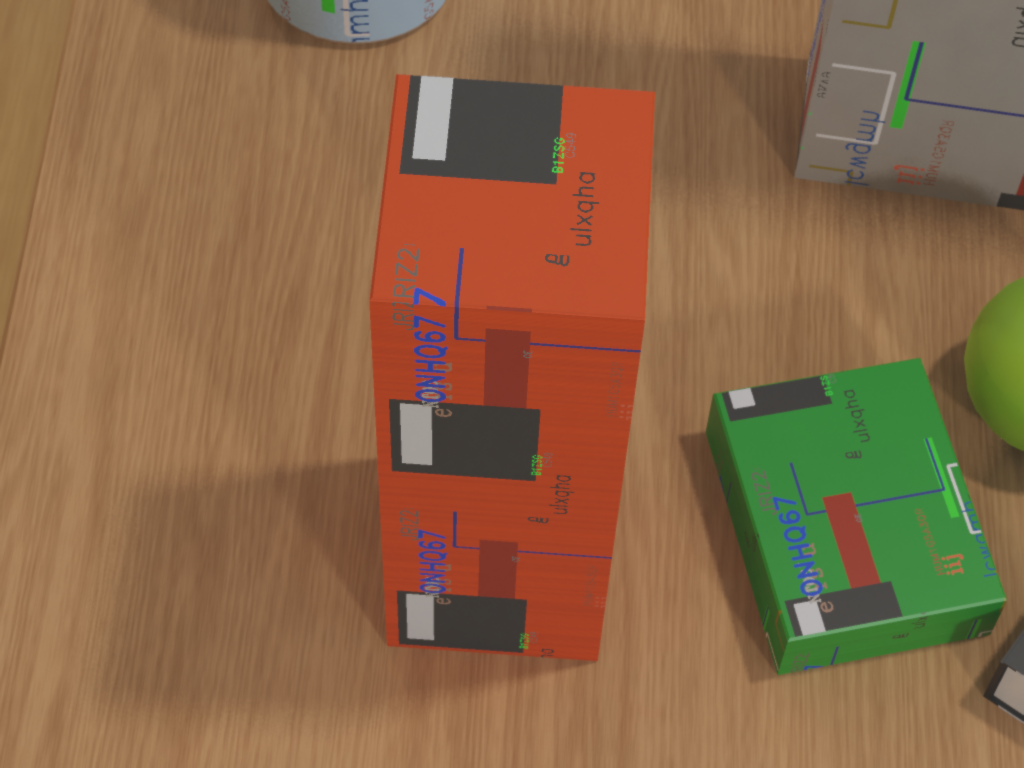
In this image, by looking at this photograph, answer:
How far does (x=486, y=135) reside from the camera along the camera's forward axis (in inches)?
22.58

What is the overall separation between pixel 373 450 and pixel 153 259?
0.11m

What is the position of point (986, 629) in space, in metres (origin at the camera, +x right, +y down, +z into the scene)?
(0.149, 0.077, 0.721)

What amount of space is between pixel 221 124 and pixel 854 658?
0.29 m

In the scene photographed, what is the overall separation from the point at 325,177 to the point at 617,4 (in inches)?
5.23

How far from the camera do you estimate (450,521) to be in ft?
2.11

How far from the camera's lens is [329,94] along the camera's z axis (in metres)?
0.83

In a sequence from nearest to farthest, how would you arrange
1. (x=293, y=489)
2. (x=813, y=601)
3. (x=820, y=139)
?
(x=813, y=601)
(x=293, y=489)
(x=820, y=139)

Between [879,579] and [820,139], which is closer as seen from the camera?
[879,579]

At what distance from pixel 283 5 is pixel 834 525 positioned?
0.28 m

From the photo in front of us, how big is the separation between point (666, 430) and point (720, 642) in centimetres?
7.8

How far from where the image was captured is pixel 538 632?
70.2cm

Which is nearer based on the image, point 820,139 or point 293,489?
point 293,489

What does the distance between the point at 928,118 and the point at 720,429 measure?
133mm

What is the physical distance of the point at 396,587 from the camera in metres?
0.68

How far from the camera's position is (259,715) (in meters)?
0.71

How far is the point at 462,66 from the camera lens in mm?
838

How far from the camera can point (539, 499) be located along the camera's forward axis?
0.63 metres

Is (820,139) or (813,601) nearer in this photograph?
(813,601)

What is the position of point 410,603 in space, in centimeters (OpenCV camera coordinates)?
(-3.1, 6.6, 69.0)

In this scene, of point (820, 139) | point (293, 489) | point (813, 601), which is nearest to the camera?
point (813, 601)

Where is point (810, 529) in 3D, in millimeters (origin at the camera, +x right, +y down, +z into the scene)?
(93, 45, 714)

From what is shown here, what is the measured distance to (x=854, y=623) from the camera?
2.289ft
